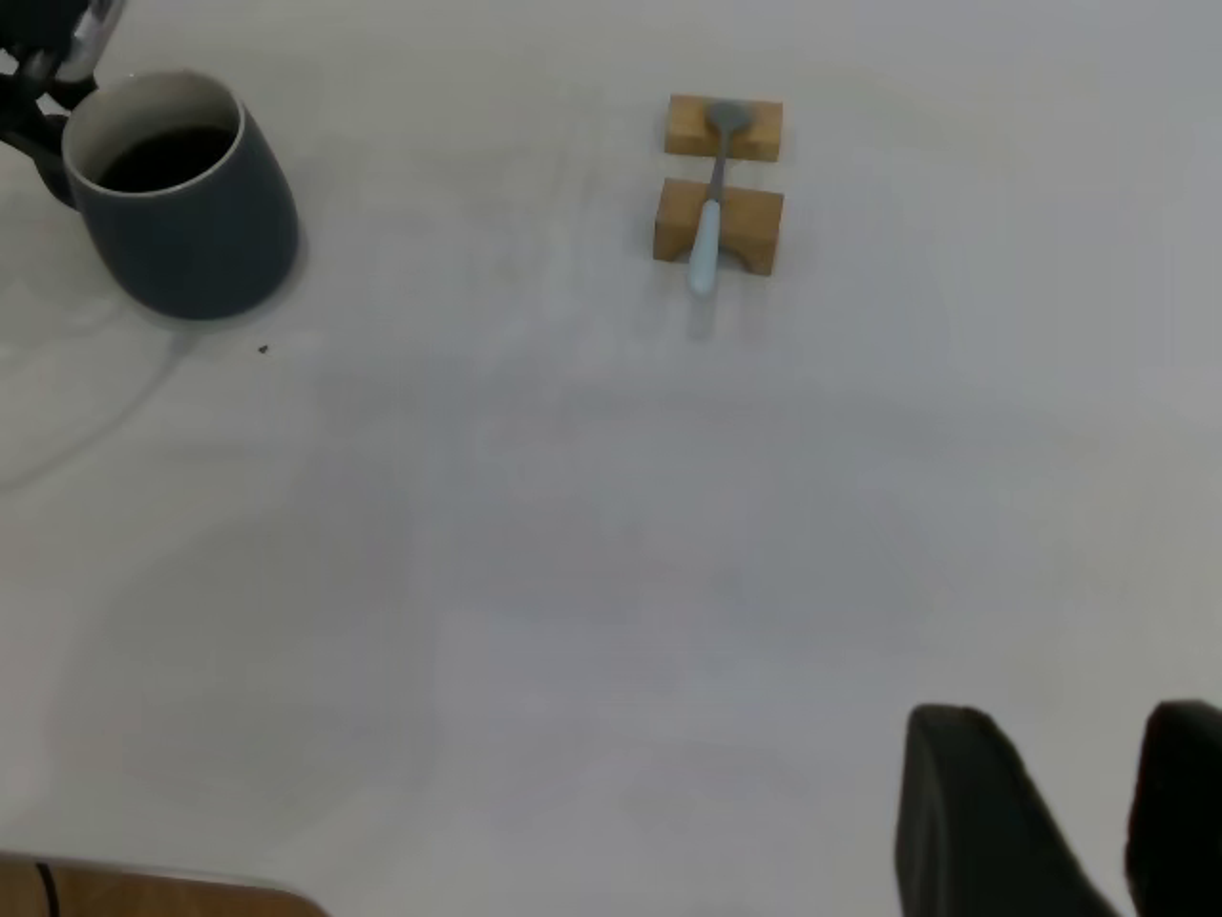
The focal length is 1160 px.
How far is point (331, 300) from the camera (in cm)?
57.3
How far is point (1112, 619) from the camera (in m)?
0.492
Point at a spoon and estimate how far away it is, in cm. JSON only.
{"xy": [728, 119], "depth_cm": 62.4}
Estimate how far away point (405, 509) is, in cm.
51.7
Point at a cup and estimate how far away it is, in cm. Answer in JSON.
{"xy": [180, 190], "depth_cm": 49.6}
